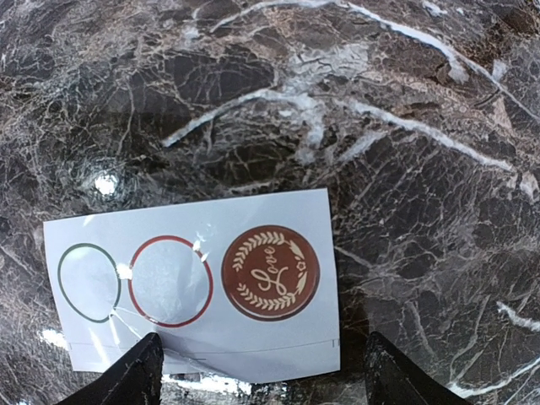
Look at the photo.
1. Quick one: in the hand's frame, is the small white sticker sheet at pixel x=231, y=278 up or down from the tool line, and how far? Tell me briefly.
It's 2.3 cm up.
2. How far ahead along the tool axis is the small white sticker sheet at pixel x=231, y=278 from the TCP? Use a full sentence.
The gripper's remaining advance to be level with the small white sticker sheet is 1.4 cm.
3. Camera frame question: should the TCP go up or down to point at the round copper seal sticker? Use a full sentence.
In the wrist camera frame, the gripper points at the round copper seal sticker by going up.
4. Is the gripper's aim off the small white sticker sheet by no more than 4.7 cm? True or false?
True.
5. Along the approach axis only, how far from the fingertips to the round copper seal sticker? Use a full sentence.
The round copper seal sticker lies ahead of the gripper tips, along the gripper axis, by 1.5 cm.
